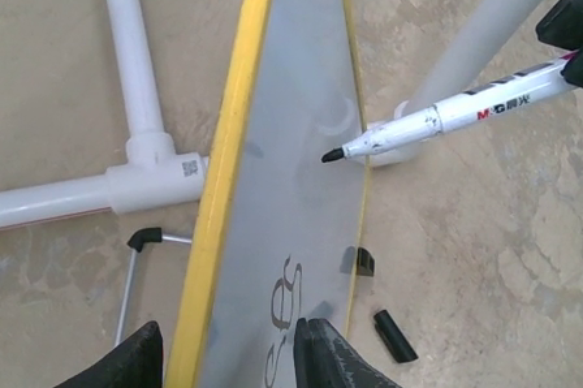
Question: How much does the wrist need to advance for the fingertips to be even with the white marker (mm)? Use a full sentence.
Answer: For the fingertips to be even with the white marker, the arm must advance 77mm.

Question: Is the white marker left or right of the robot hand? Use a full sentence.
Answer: To grasp the white marker, the jaws have to slide right.

